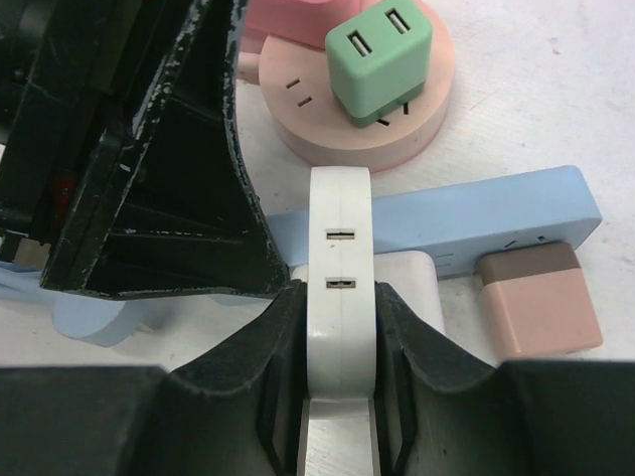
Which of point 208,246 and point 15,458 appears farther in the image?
point 208,246

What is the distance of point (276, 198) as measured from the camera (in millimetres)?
239

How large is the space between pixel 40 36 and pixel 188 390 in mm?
102

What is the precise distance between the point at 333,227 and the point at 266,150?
0.494 feet

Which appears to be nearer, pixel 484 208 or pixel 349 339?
pixel 349 339

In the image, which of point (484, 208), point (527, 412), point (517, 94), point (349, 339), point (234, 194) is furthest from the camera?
point (517, 94)

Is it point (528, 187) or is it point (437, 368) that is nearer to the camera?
point (437, 368)

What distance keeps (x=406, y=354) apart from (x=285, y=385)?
0.025 m

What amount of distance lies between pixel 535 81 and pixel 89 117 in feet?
0.747

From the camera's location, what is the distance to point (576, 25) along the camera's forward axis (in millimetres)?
243

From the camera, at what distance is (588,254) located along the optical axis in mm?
211

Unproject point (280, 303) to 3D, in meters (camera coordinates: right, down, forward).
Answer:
(-0.010, 0.017, 0.118)

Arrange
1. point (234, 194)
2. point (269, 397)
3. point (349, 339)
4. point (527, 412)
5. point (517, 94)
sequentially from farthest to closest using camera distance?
point (517, 94) → point (234, 194) → point (349, 339) → point (269, 397) → point (527, 412)

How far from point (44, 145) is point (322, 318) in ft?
0.256

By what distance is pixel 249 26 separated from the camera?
23.0cm

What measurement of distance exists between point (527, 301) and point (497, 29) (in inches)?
6.78

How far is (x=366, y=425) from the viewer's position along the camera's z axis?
0.669ft

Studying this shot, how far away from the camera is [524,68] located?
241mm

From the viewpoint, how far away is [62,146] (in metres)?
0.113

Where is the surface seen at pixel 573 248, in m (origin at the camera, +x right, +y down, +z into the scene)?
(0.104, 0.004, 0.169)

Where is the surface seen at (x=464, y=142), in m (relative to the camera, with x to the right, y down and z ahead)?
(0.081, -0.052, 0.234)

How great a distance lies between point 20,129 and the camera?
10.4cm

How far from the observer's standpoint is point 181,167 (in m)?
0.130
